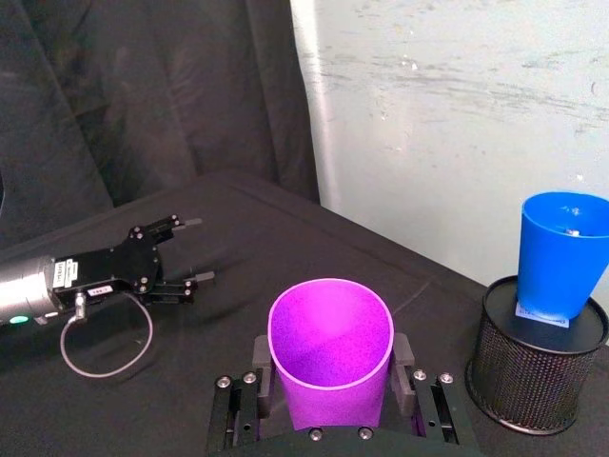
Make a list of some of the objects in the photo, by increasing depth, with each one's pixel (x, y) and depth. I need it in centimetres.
blue cup: [564, 250]; 24.0 cm
black mesh pen holder: [527, 375]; 27.5 cm

